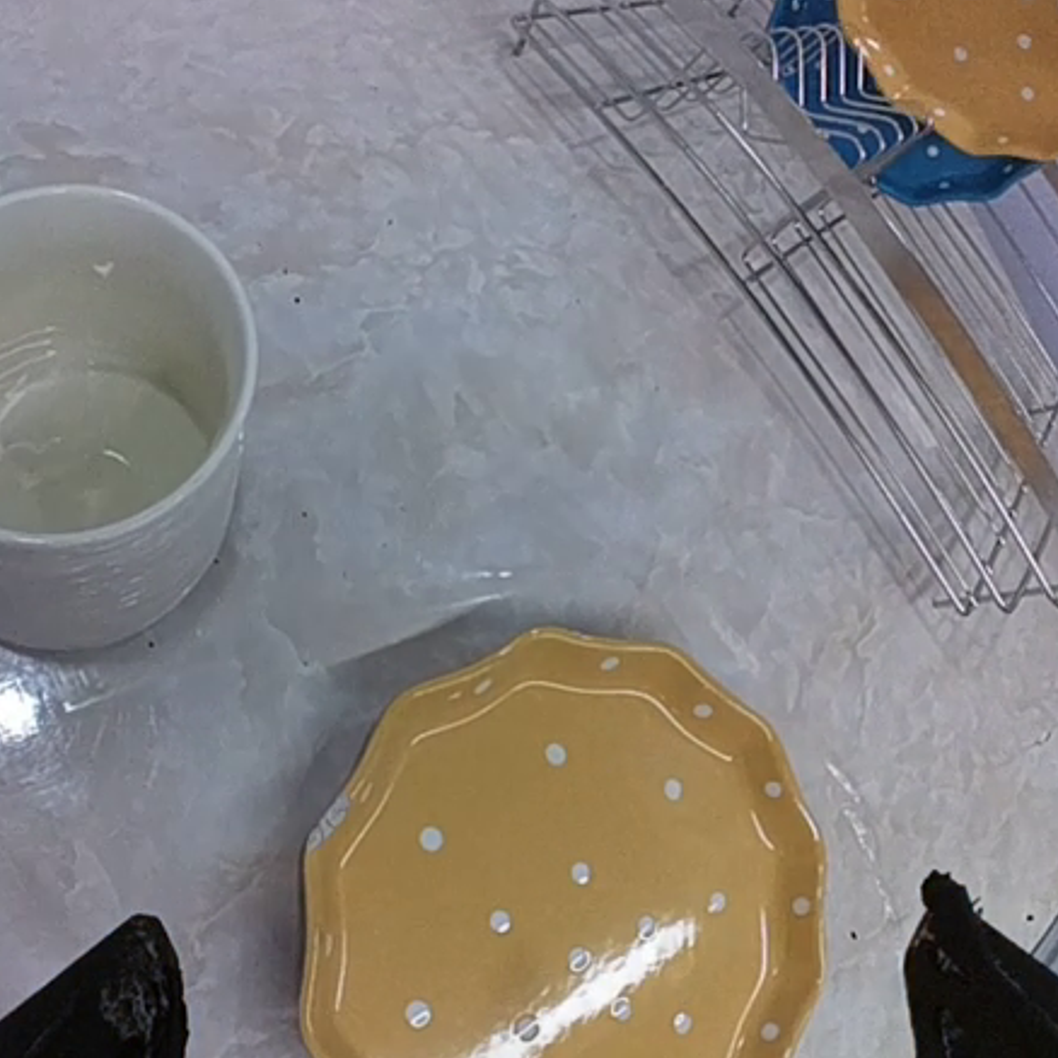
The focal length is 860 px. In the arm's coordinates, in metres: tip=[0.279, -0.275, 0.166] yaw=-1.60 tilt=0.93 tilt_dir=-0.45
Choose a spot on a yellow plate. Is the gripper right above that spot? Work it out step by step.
Yellow plate: pixel (564, 868)
Going straight down, the gripper lands at: (277, 898)
Error right in the image ≈ 0.089 m
Error up in the image ≈ 0.010 m
Image right, in the arm's axes = (cos(yaw), sin(yaw)) = (cos(-1.60), sin(-1.60)) = (-0.029, -1.000)
Image up, in the arm's axes = (-sin(yaw), cos(yaw)) = (1.000, -0.029)
Move = error right × image right + error up × image up = 0.089 × (-0.029, -1.000) + 0.010 × (1.000, -0.029) = (0.007, -0.089) m
Goal = tip + move = (0.279, -0.275) + (0.007, -0.089) = (0.286, -0.364) m
Distance to move = √(0.007² + (-0.089)²) = 0.089 m
Lined up (within 0.02 m)? 0.089 ≥ 0.02, so no
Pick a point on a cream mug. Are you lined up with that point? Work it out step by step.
Cream mug: pixel (64, 341)
Going straight down, the gripper lands at: (277, 898)
Error right in the image ≈ -0.083 m
Error up in the image ≈ 0.151 m
Image right, in the arm's axes = (cos(yaw), sin(yaw)) = (cos(-1.60), sin(-1.60)) = (-0.029, -1.000)
Image up, in the arm's axes = (-sin(yaw), cos(yaw)) = (1.000, -0.029)
Move = error right × image right + error up × image up = -0.083 × (-0.029, -1.000) + 0.151 × (1.000, -0.029) = (0.153, 0.079) m
Goal = tip + move = (0.279, -0.275) + (0.153, 0.079) = (0.432, -0.196) m
Distance to move = √(0.153² + 0.079²) = 0.172 m
Lined up (within 0.02 m)? 0.172 ≥ 0.02, so no
